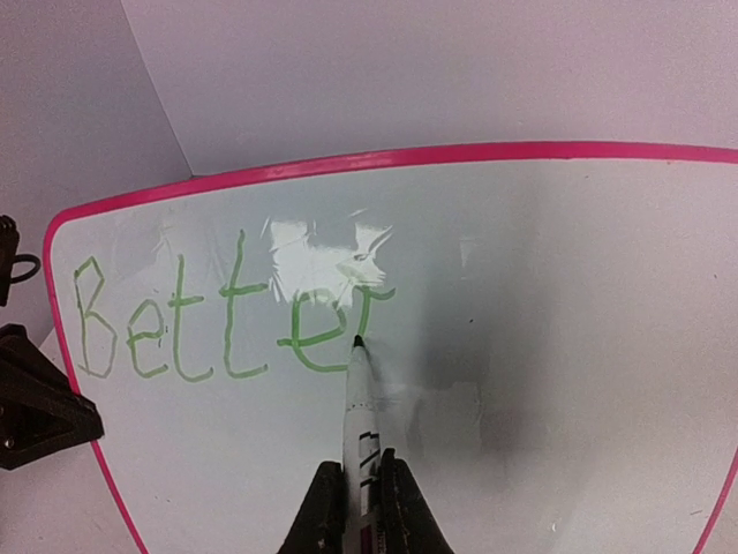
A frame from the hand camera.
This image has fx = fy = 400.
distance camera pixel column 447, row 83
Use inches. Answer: About 18.0 inches.
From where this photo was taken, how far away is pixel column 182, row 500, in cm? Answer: It's about 17.7 centimeters away.
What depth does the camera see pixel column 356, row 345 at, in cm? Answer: Estimated at 14.9 centimeters.
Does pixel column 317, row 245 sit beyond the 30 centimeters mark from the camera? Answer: no
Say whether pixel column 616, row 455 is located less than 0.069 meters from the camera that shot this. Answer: no
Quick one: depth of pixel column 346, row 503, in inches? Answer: Looks like 3.1 inches.
